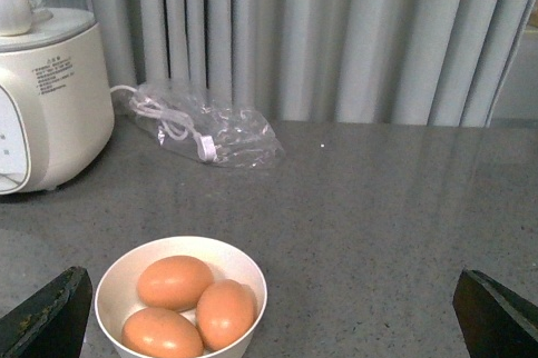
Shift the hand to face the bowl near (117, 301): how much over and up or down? Adjust 9.0 cm to the left and 17.2 cm down.
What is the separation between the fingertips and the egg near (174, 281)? That's about 24.1 cm.
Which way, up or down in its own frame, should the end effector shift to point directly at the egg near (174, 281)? In the tool frame, the vertical direction toward the egg near (174, 281) is down.
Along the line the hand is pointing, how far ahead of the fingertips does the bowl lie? I'd say 16.4 cm.
